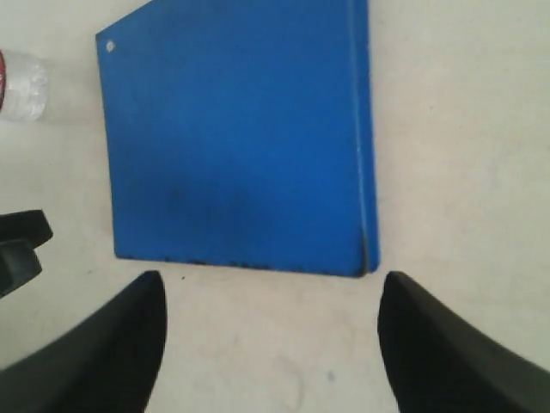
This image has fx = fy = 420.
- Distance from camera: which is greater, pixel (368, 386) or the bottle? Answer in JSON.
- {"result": "bottle"}
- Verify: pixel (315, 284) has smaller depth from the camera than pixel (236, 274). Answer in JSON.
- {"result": true}
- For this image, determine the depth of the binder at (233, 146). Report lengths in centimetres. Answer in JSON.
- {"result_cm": 20.5}
